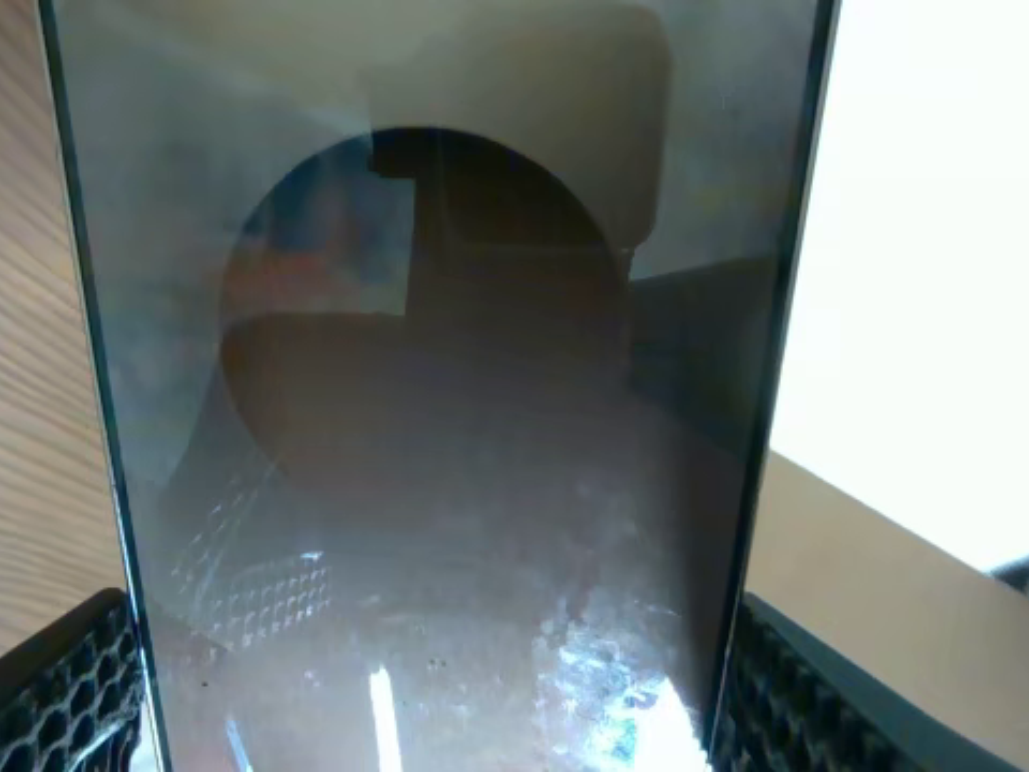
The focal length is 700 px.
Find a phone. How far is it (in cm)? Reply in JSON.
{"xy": [440, 206], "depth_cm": 7.6}
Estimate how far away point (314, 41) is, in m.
0.07
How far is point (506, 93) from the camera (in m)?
0.07
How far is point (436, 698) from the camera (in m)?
0.10
